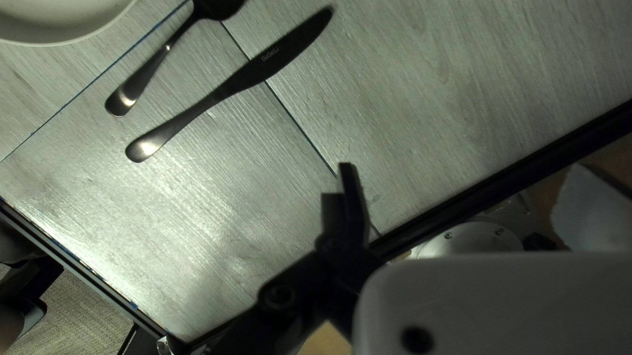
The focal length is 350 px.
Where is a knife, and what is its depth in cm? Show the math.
Position in the image: (264, 65)
Edge pixels: (129, 159), (329, 20)
Span in the image = √((329 − 129)² + (159 − 20)²) = 244 px
Actual span ≈ 23.9 cm
Distance from the camera = focal length × actual span ÷ span in the image = 350 × 23.9 ÷ 244 = 34.3 cm
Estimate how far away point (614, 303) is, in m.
0.072
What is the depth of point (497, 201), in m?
0.376
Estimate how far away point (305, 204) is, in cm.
38.8
